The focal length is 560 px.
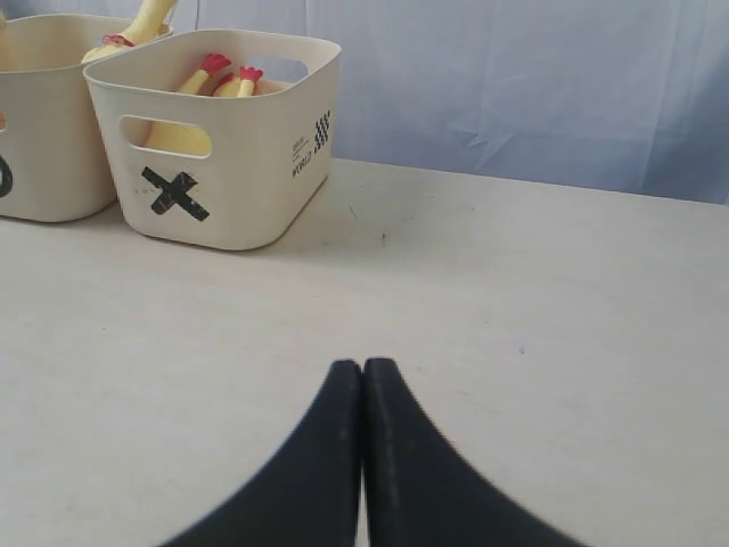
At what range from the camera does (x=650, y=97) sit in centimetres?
67.9

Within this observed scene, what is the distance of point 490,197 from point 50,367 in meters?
0.44

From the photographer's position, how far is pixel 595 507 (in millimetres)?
299

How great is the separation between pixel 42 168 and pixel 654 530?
520 millimetres

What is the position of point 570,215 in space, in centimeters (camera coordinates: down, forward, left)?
(-3.5, 58.3, -21.5)

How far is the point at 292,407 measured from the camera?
0.35 m

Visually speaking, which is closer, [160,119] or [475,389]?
[475,389]

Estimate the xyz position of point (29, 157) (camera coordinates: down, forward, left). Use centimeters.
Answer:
(-7.9, 48.6, 28.6)

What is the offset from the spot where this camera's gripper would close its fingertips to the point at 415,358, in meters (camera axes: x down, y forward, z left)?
(0.042, 0.271, -0.035)

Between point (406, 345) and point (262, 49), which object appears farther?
point (262, 49)

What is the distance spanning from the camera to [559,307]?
0.45m

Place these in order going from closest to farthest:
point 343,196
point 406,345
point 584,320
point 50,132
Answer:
point 406,345 → point 584,320 → point 50,132 → point 343,196

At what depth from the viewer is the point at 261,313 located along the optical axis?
0.43m

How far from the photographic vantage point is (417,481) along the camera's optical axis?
0.239ft

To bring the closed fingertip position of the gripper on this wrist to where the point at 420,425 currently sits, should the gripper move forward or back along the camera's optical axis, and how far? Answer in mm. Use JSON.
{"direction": "back", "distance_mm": 32}

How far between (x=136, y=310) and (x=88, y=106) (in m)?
0.19

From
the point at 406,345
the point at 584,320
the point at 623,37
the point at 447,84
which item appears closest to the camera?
the point at 406,345

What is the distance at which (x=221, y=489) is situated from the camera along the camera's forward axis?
0.30 m

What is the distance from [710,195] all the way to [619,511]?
554 mm

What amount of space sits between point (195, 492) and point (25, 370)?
0.15 meters

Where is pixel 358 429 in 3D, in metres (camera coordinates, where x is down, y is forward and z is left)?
(0.029, 0.091, 0.001)

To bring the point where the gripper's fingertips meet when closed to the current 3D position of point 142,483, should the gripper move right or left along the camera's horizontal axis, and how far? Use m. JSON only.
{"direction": "left", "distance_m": 0.118}

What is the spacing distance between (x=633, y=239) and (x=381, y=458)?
53.4 centimetres

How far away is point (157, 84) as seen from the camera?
56.4 centimetres

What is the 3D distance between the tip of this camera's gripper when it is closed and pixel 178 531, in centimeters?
21.2

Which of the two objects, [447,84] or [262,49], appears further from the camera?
[447,84]

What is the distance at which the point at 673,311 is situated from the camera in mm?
450
